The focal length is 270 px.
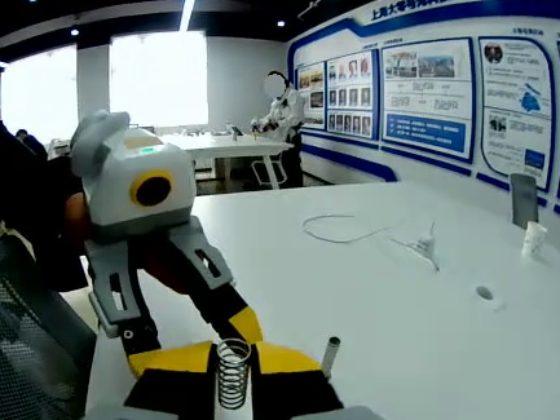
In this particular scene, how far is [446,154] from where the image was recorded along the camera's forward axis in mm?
2057

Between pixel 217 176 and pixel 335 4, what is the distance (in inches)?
117.76

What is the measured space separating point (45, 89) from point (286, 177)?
4.45 metres

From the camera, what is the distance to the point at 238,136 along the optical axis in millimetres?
3174

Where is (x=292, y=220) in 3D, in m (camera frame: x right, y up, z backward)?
(0.032, -0.025, -0.662)

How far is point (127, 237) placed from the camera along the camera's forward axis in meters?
0.16

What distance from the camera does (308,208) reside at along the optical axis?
0.75 metres

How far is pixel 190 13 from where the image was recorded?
3.03 meters

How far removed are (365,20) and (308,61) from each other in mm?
1478

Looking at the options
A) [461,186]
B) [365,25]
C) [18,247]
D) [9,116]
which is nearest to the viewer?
[18,247]

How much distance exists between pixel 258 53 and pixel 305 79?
1101mm

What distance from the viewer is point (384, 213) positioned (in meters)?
0.74

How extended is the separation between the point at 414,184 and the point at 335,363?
3.581 ft

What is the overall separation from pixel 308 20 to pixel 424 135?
283.5 cm

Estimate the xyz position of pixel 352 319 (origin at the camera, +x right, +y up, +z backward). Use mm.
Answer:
(101, -144, -336)

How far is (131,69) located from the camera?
3633 millimetres

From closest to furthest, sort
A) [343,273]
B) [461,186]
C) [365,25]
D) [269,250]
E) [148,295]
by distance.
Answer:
[148,295] → [343,273] → [269,250] → [461,186] → [365,25]

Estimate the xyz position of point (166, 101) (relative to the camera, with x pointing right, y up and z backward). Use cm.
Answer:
(-184.1, 184.9, -402.0)

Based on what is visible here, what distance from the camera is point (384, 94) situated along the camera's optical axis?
103.05 inches

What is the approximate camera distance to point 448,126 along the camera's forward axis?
6.492ft

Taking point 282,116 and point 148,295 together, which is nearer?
point 148,295

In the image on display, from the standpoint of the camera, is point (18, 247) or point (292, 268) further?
point (292, 268)
